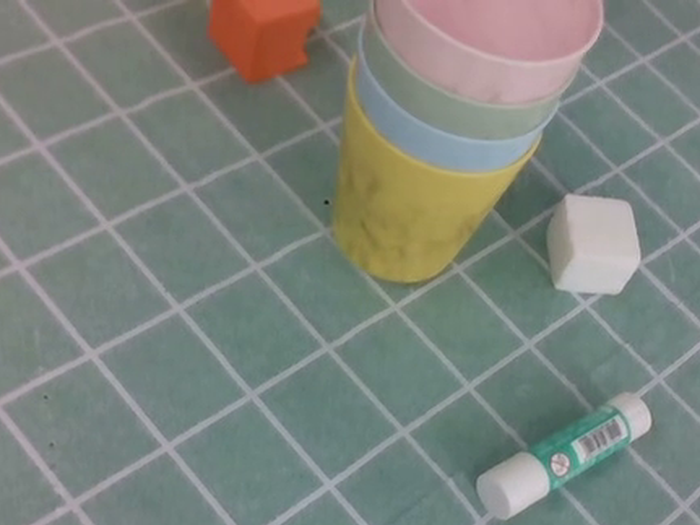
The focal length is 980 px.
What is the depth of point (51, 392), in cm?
37.0
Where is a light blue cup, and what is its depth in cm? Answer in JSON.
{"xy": [453, 153], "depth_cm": 34.7}
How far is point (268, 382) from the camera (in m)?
0.40
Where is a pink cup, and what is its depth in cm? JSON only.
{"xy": [507, 52], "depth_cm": 30.8}
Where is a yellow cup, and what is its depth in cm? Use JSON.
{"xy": [406, 215], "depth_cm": 38.1}
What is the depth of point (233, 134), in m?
0.45
